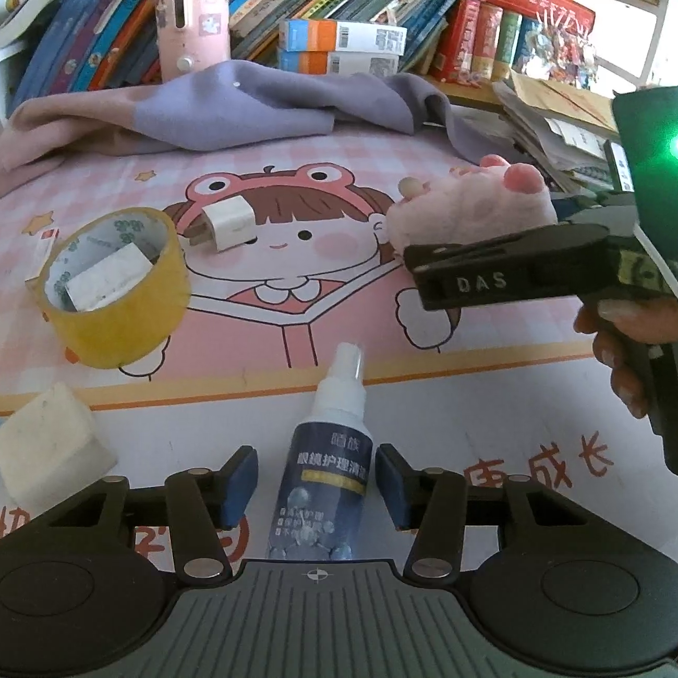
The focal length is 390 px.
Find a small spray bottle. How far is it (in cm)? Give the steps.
Position in the image: (325, 459)
Endpoints: (289, 446), (371, 464)
Size in pixels = sqrt((371 - 289)^2 + (464 - 446)^2) = 84 px
Real size: about 3.2 cm
Distance from the camera = focal length * real size / size in pixels = 390 * 3.2 / 84 = 14.9 cm
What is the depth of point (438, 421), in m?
0.18
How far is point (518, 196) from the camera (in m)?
0.18
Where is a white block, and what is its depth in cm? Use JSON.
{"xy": [52, 444], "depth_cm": 13.5}
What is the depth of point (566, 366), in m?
0.21
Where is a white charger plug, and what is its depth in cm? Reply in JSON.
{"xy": [227, 223], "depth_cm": 22.9}
